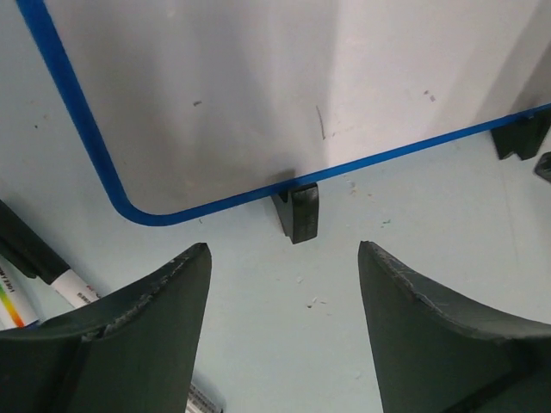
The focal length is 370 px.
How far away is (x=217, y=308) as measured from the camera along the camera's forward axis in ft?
0.591

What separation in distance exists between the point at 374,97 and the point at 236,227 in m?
0.089

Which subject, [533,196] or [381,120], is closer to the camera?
[381,120]

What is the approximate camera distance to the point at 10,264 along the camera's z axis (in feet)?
0.526

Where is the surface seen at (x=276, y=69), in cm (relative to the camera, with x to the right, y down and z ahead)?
(0.1, -4.8, 12.9)

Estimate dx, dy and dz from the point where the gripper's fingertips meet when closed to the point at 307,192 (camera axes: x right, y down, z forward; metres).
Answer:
(0.011, -0.025, 0.011)

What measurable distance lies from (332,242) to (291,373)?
70mm

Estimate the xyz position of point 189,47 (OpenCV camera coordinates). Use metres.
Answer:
(-0.026, -0.048, 0.113)

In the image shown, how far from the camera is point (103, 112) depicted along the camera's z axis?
4.56 inches

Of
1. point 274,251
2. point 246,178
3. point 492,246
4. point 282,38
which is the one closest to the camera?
point 282,38

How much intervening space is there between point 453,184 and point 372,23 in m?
0.126

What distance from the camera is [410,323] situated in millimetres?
87

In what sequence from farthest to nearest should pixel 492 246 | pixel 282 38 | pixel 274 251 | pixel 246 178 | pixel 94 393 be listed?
pixel 492 246 → pixel 274 251 → pixel 246 178 → pixel 282 38 → pixel 94 393

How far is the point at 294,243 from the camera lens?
0.176m

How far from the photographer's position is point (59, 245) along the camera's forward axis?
0.544 ft

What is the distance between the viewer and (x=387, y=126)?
0.170 metres

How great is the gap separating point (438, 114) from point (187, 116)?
0.402 feet

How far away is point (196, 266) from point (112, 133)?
52mm

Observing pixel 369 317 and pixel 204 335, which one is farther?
pixel 204 335

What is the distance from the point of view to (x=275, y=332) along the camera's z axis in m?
0.186

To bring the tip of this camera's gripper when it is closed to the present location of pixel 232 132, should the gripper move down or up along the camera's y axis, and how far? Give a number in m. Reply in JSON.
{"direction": "up", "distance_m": 0.047}

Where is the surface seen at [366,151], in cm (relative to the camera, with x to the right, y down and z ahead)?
(4.4, -2.6, 17.6)

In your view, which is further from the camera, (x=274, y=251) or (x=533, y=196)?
(x=533, y=196)

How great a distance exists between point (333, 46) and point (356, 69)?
0.051 feet

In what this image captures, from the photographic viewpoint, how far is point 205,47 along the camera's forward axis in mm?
115

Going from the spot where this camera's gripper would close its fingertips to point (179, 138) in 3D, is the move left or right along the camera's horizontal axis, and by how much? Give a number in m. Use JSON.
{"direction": "left", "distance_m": 0.037}

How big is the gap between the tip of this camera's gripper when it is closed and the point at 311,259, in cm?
4.8
